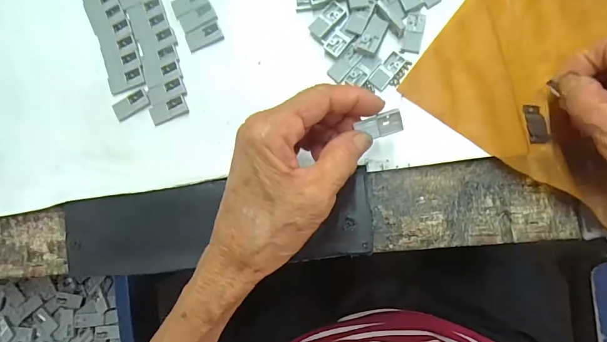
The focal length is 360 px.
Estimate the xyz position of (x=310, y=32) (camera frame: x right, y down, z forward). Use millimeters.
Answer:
(5, -102, 266)

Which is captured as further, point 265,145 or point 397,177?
point 397,177

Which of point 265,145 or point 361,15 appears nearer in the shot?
point 265,145

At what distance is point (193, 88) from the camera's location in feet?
0.886

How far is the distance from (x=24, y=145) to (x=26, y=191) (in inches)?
1.54

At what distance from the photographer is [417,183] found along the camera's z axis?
255 millimetres

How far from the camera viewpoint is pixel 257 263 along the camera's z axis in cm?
17.2

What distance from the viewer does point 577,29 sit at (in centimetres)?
25.6

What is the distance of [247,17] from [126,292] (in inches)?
11.50

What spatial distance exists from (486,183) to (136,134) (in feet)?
0.841

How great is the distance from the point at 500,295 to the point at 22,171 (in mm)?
1053

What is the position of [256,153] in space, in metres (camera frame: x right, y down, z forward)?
(-0.022, -0.008, 0.169)

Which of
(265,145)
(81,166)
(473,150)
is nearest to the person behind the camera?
(265,145)

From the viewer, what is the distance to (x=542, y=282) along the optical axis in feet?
3.046

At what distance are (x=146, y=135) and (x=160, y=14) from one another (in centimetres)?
9.5

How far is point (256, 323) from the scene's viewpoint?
371 mm

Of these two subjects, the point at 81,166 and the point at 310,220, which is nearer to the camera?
the point at 310,220

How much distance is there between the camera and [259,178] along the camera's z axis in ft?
0.556

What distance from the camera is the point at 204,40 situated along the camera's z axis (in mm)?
273

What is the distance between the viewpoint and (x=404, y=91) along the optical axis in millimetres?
255

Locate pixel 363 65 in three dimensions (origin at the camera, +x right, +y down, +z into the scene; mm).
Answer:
(43, -76, 259)

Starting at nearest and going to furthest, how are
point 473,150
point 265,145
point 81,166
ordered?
point 265,145 < point 473,150 < point 81,166

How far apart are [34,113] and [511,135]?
352 mm
